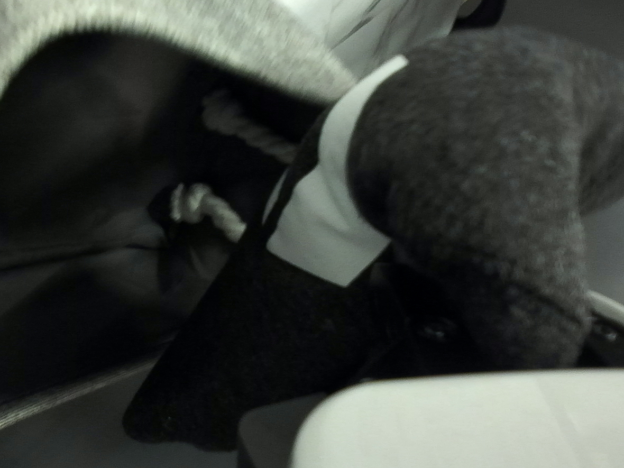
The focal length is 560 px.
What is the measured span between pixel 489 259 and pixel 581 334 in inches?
0.83

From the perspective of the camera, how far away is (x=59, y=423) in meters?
0.47

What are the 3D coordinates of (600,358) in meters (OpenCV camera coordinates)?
(0.052, 0.023, 0.112)

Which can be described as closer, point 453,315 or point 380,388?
point 380,388

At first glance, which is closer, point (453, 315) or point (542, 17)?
point (453, 315)

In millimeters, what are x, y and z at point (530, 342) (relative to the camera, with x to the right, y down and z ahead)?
(40, 20, 110)

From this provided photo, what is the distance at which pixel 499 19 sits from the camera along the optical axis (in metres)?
0.85

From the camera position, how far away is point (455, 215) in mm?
112

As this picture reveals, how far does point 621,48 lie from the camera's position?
2.830 ft

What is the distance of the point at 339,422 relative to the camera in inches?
2.92

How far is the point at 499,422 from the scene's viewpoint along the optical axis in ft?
0.25

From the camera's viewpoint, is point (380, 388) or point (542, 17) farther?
point (542, 17)

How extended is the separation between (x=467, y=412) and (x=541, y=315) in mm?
39

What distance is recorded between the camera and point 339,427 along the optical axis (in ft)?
0.24

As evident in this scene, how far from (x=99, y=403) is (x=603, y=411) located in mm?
489

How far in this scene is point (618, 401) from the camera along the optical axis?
8.0 centimetres
